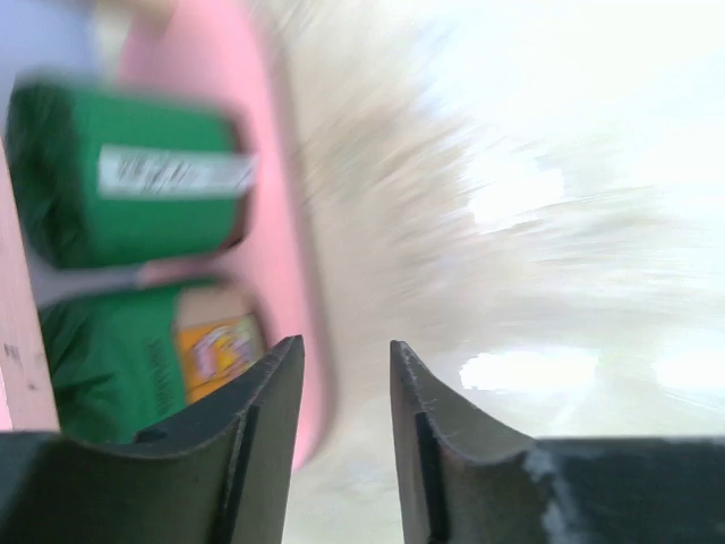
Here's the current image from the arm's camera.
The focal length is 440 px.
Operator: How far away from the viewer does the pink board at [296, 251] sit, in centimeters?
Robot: 30.5cm
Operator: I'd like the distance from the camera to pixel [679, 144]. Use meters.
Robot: 0.201m
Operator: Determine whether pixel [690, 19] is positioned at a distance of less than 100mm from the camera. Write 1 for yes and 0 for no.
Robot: 0
